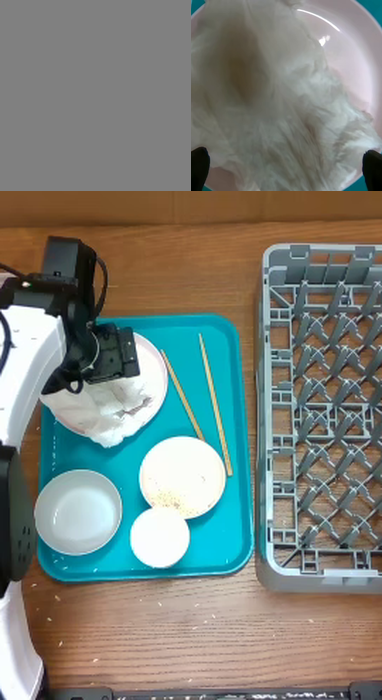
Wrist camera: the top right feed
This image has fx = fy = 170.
(1) How should the jaws travel relative to themselves to get to the pale pink plate at x=366, y=63 in millimeters?
Solution: 71 millimetres to the right, 31 millimetres up and 79 millimetres forward.
(2) How far in front of the end effector tip, along its axis, is the crumpled paper napkin at x=266, y=116 in millimeters?
Solution: Close to 49 millimetres.
(3) The gripper must shift which way to line up with the crumpled paper napkin at x=266, y=116, left or right?
Solution: left
